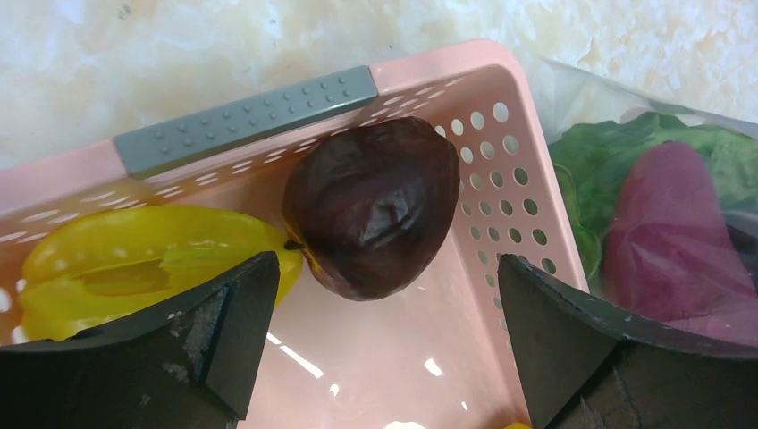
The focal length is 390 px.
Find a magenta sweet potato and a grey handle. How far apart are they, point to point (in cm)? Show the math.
Magenta sweet potato: at (679, 232), depth: about 14.9 cm
Grey handle: at (246, 116), depth: about 11.5 cm
Offset across the image: about 16.0 cm
Depth offset = 14.9 - 11.5 = 3.4 cm
Distance = sqrt(offset across the image^2 + depth offset^2) = sqrt(16.0^2 + 3.4^2) = 16.4 cm
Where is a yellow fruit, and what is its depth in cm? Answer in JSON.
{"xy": [134, 268], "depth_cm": 13.1}
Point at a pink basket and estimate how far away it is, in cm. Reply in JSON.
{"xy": [527, 179], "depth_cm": 17.0}
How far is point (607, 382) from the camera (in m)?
0.075
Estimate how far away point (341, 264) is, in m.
0.146
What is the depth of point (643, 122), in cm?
20.2
